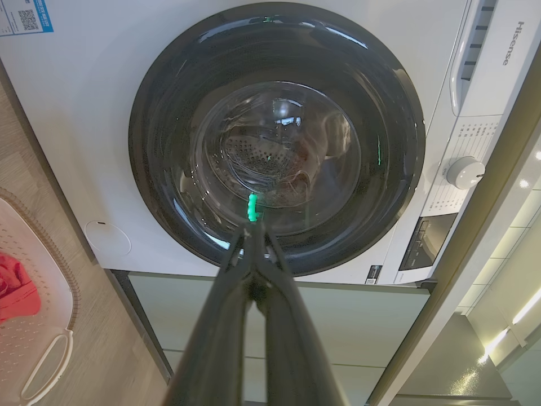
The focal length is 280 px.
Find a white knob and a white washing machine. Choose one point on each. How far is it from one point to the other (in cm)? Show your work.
White knob: at (466, 172), depth ≈ 42.4 cm
White washing machine: at (318, 105), depth ≈ 42.1 cm
Gap across the image ≈ 25.5 cm
Depth gap = 42.4 - 42.1 = 0.3 cm
Distance = √(gap across the image² + depth gap²) = √(25.5² + 0.3²) = 25.5 cm
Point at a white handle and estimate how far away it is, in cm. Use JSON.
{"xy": [65, 334], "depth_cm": 43.1}
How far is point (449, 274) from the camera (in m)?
0.586
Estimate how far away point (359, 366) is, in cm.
85.5
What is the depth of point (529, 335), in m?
1.079
